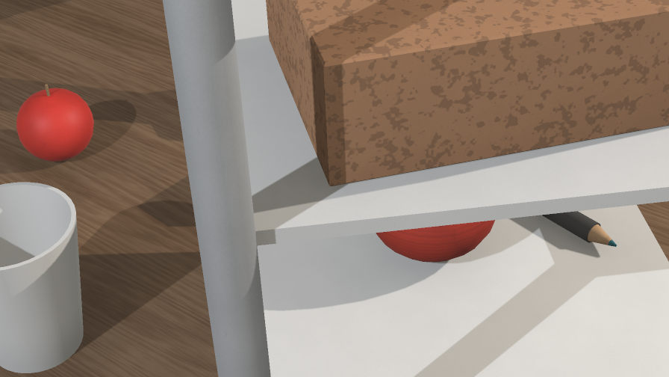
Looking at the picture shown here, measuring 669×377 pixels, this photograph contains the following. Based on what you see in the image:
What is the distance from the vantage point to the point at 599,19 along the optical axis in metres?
0.351

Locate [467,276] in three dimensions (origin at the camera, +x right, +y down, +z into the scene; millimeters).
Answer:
(68, 45, 551)

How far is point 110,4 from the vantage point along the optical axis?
1.146m

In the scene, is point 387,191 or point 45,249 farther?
point 45,249

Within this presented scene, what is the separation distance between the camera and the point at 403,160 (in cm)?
36.4

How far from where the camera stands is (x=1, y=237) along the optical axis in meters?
0.736

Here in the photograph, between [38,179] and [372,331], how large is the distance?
18.43 inches

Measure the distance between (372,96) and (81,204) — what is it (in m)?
0.570

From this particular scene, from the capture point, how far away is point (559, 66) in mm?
357

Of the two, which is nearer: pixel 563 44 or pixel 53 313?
pixel 563 44

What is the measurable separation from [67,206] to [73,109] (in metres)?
0.205

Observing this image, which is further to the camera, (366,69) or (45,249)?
(45,249)

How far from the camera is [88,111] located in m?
0.907

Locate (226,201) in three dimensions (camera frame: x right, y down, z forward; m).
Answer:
(-0.033, 0.004, 0.327)

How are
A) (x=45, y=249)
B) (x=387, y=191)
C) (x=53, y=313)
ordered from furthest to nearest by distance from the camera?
(x=45, y=249) → (x=53, y=313) → (x=387, y=191)

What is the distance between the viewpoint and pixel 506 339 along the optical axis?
51.5cm

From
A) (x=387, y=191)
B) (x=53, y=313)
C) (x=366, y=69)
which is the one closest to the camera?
(x=366, y=69)

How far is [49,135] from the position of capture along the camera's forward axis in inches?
34.76

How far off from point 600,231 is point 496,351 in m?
0.097

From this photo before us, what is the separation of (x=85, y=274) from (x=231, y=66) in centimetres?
53.3

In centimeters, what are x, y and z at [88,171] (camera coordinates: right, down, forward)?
(-20.7, -1.4, 90.7)

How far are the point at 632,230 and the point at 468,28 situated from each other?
0.869ft

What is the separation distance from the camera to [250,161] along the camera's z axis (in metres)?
0.377
